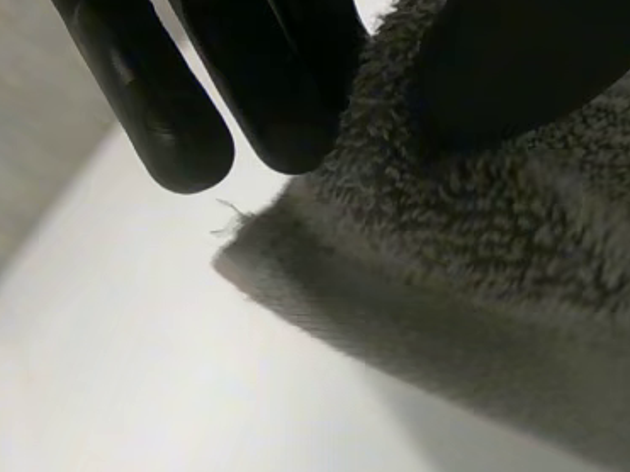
What's the z-distance of the spot at pixel <94, 170> from the camera? -> Looks like 63.2 centimeters.
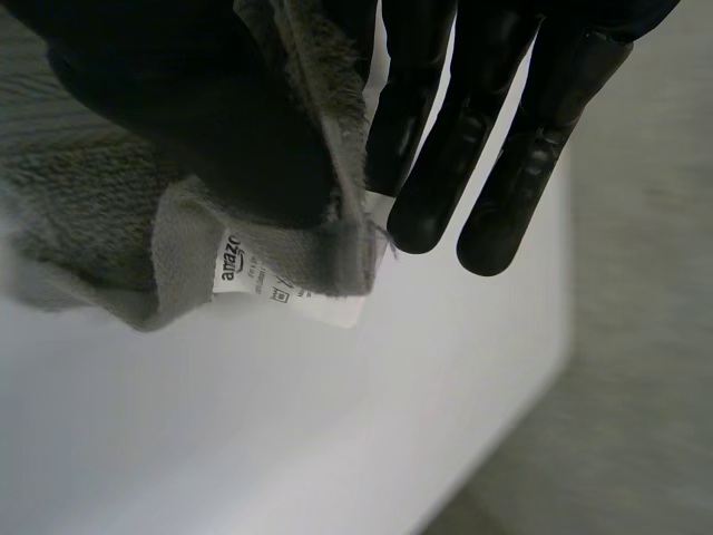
What's the z-distance of the spot at pixel <509, 346> from the camera? -> Looks like 49.2 centimeters.
